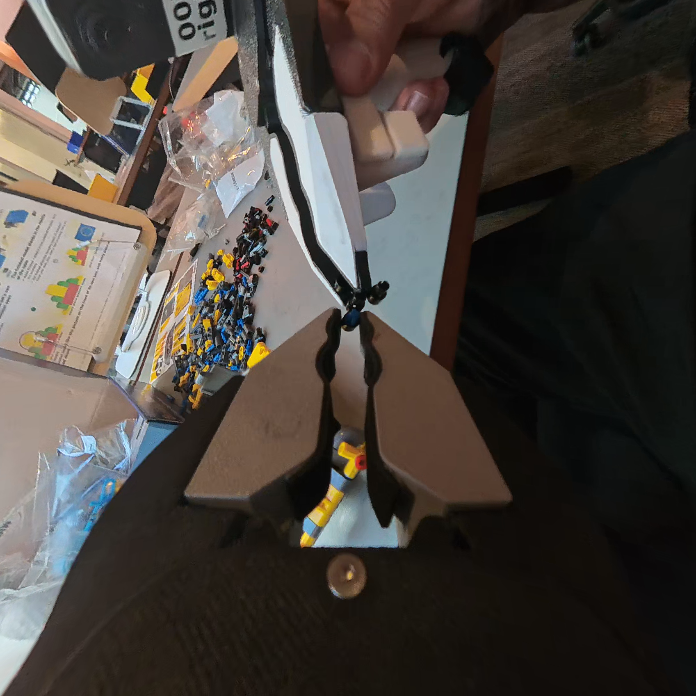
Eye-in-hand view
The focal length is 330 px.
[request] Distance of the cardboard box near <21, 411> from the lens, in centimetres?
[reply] around 47.2 centimetres
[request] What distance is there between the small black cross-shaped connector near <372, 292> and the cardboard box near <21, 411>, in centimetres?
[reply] around 59.0 centimetres
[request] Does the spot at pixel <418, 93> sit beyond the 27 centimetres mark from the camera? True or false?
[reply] false
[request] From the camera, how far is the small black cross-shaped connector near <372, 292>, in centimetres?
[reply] around 13.9 centimetres
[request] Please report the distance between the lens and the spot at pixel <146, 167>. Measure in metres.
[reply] around 1.756 metres
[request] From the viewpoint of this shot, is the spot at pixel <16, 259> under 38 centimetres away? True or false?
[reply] false
